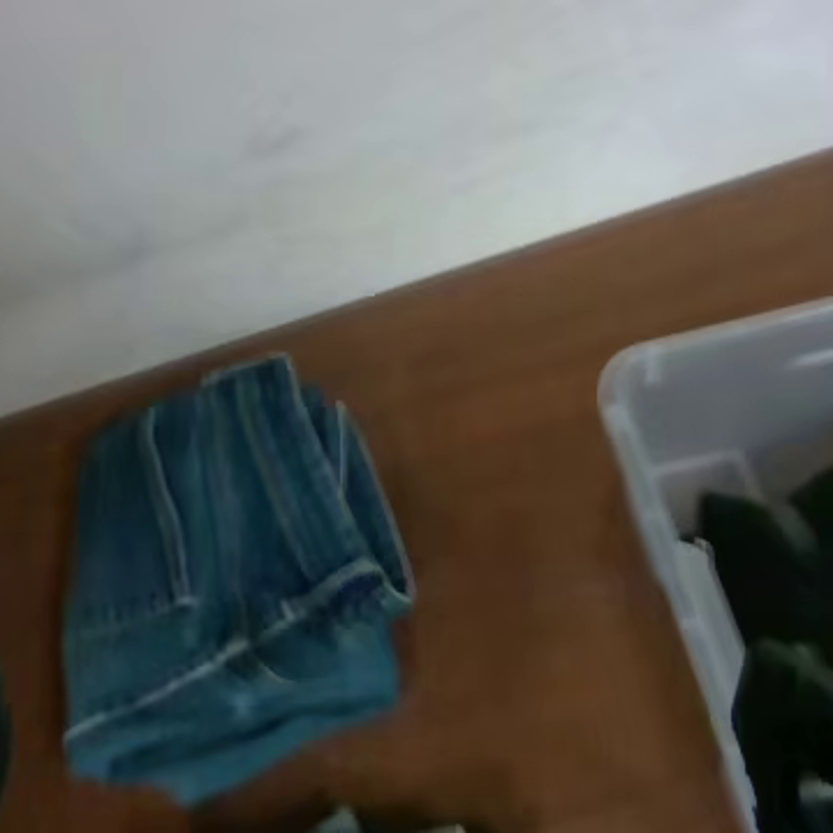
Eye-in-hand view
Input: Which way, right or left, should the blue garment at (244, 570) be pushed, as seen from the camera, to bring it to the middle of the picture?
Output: right
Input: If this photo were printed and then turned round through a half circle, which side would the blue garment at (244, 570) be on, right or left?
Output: right
